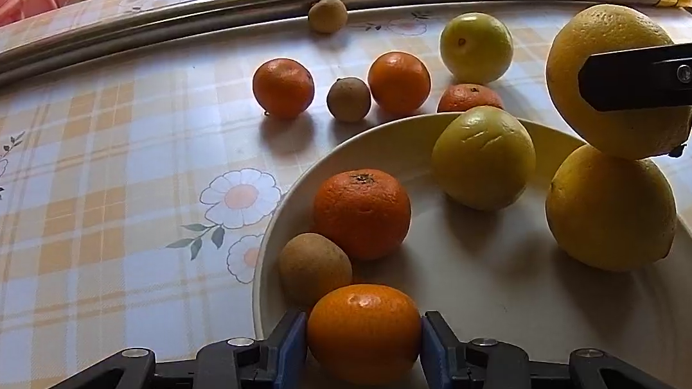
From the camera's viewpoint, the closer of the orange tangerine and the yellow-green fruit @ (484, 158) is the orange tangerine.
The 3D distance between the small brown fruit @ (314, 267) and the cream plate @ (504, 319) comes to 80 mm.
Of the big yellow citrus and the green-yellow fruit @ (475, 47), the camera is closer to the big yellow citrus.
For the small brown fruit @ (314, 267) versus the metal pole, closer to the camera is the small brown fruit.
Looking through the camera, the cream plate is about 186 mm away.
